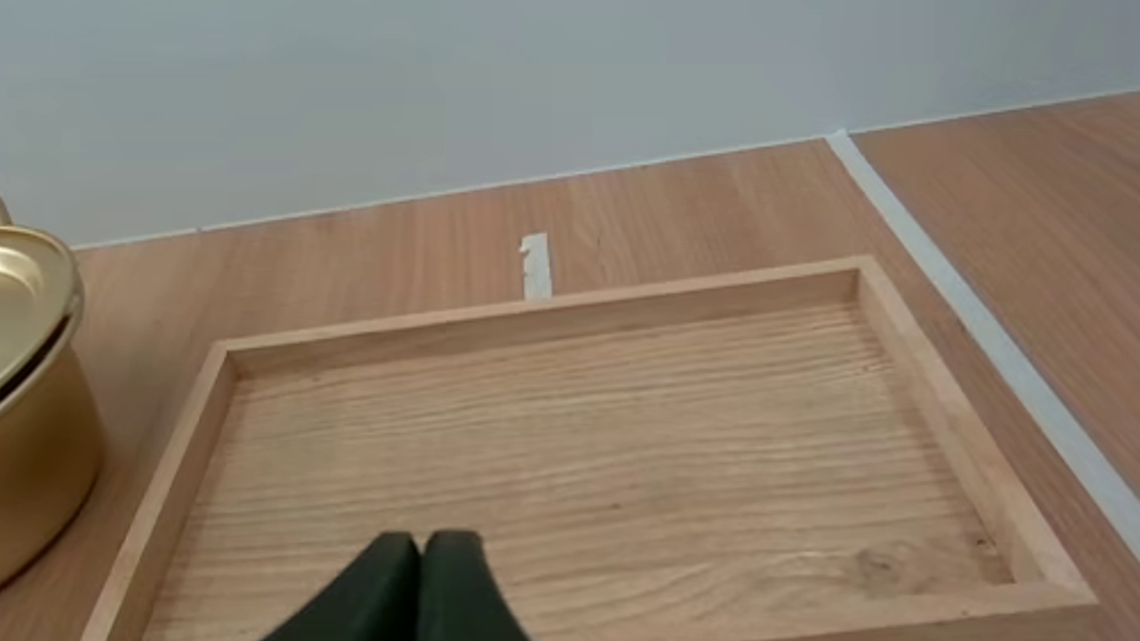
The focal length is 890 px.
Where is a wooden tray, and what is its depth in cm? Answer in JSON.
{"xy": [735, 491], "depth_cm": 27.2}
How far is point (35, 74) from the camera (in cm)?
43.5
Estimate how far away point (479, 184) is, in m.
0.48
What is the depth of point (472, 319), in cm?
34.2
